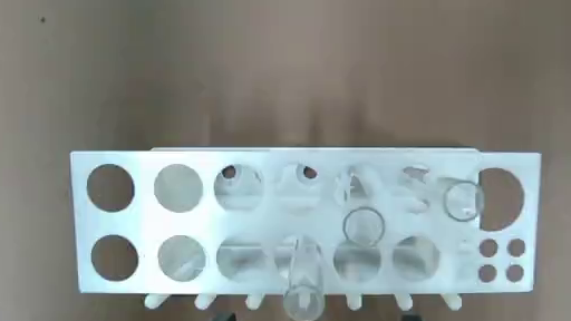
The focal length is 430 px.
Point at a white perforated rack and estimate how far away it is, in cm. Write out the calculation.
Position in the image: (253, 222)
Endpoints: (76, 234), (535, 234)
Size in pixels = 535 - 76 = 459 px
Real size ≈ 22.0 cm
Depth = focal length * real size / size in pixels = 430 * 22.0 / 459 = 20.6 cm
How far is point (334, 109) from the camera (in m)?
0.29
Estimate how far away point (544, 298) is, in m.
0.31
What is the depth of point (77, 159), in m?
0.20
